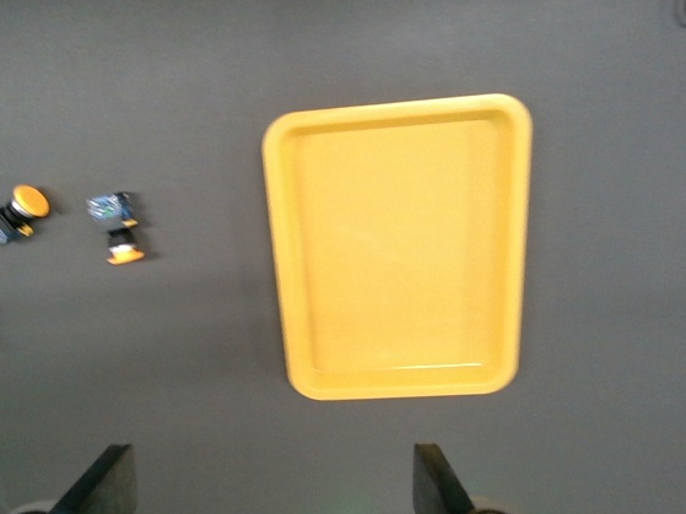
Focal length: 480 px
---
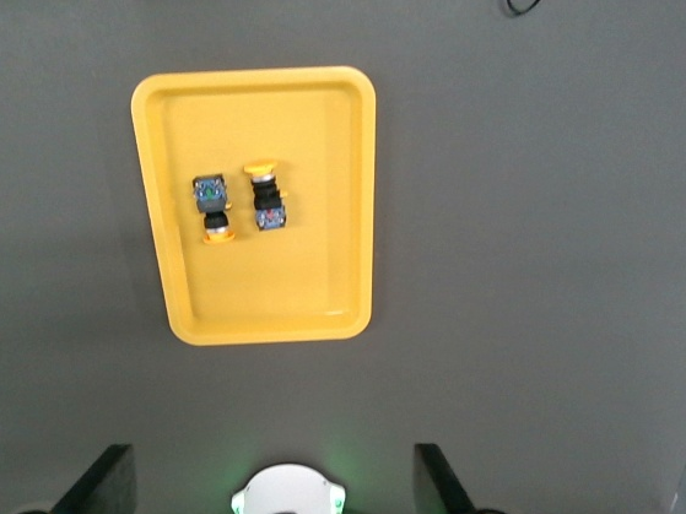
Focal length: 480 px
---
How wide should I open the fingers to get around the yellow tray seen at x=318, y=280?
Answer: Looks like 265 mm.
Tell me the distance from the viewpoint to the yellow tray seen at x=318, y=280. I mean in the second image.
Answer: Roughly 634 mm from the viewpoint.
